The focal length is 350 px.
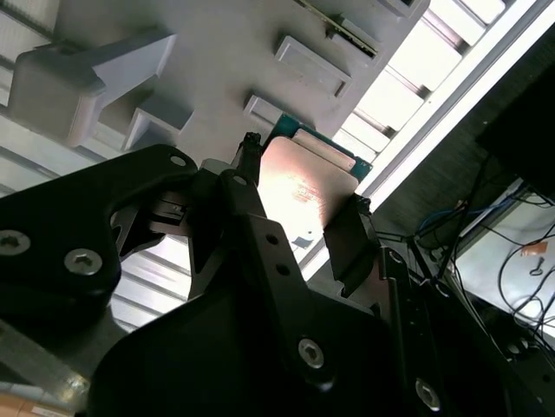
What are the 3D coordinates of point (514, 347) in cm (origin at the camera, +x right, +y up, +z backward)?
(115.0, -67.9, -163.8)

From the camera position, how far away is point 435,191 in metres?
1.29

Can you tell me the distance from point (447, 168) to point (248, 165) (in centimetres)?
128.5

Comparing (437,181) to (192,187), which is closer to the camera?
(192,187)

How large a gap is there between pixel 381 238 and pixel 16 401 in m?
1.13

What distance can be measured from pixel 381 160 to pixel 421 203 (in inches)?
44.09

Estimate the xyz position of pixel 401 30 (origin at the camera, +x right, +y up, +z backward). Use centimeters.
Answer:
(8.9, 12.4, -24.0)

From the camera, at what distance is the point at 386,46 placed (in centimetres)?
24.6

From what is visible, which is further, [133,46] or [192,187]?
[133,46]

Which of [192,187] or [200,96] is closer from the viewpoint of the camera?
[192,187]

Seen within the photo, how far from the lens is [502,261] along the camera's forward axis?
1.29 meters

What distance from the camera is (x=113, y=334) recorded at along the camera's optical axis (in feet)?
0.21

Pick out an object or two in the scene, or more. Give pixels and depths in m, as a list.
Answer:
- cpu (303, 195): 0.151 m

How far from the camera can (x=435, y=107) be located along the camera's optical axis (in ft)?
0.91

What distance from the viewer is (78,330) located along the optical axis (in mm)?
61

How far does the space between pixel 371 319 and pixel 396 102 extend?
231 mm

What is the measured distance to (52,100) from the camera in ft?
0.43

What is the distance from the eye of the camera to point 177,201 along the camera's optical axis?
10.4 cm
